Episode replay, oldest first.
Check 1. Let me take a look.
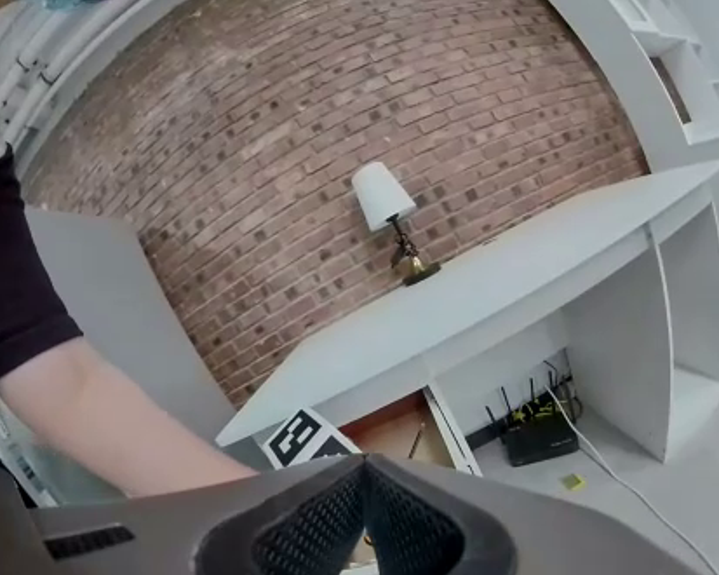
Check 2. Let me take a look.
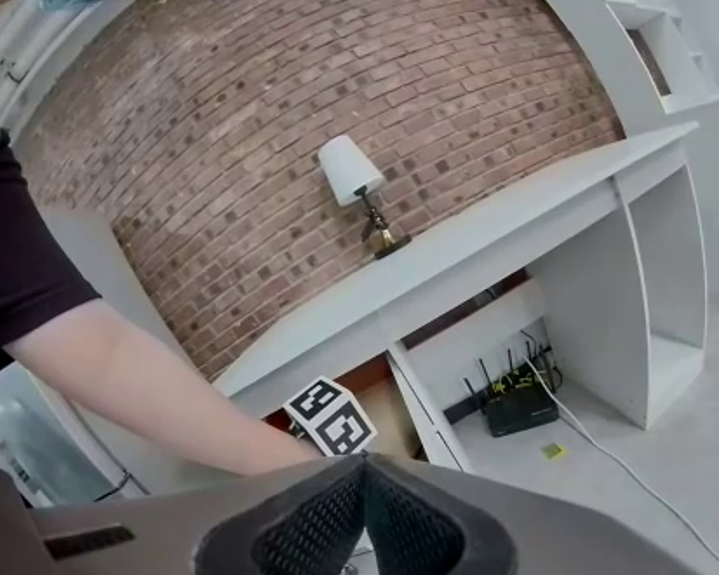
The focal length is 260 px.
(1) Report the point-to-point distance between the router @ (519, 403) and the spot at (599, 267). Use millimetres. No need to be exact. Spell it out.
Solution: five hundred sixty-eight millimetres
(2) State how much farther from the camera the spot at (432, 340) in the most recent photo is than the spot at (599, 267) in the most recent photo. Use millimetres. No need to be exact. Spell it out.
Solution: three hundred sixty-six millimetres
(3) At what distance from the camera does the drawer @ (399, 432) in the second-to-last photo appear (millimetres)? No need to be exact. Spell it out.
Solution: four hundred ninety-one millimetres
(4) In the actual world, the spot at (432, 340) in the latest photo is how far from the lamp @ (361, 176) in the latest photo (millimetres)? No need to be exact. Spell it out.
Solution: five hundred eighty-three millimetres
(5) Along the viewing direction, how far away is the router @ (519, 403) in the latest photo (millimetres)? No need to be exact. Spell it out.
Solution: eight hundred eighteen millimetres
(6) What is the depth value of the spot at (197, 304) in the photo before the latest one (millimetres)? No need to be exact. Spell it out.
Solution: nine hundred sixty-six millimetres
